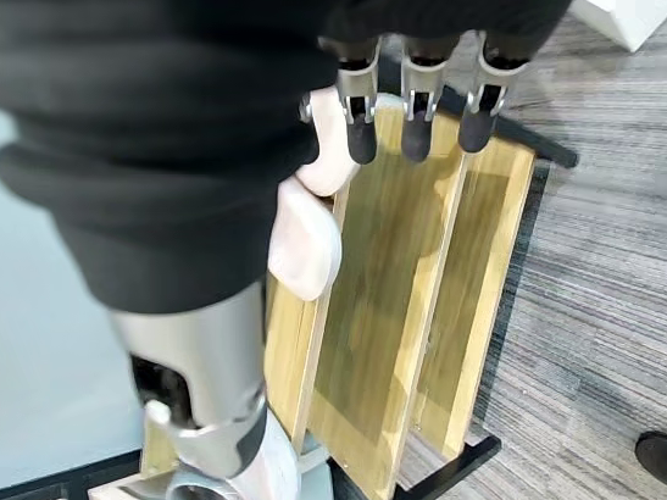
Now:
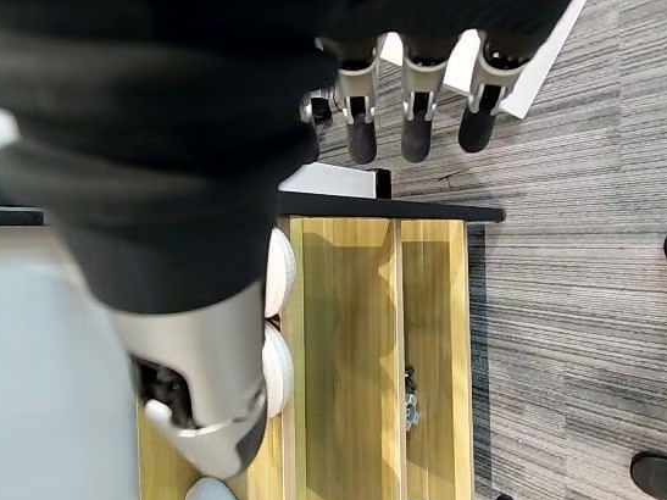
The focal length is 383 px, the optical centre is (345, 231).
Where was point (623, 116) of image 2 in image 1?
out of view
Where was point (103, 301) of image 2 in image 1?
on the gripper
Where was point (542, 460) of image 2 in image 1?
[542, 414]
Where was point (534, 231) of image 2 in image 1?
[608, 185]
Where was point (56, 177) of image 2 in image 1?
on the gripper
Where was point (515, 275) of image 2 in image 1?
[569, 229]
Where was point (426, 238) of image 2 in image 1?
[486, 168]
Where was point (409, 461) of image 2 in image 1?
hidden
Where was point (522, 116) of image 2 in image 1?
[634, 48]
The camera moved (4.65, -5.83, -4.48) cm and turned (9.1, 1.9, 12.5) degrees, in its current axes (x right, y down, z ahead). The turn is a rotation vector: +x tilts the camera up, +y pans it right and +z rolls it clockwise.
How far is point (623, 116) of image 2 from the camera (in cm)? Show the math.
Same point in image 1: out of view, so can't triangulate
Estimated depth ≈ 57.7 cm
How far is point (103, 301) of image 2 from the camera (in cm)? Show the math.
Same point in image 1: it moves with the camera, so can't triangulate
Estimated depth ≈ 6.1 cm
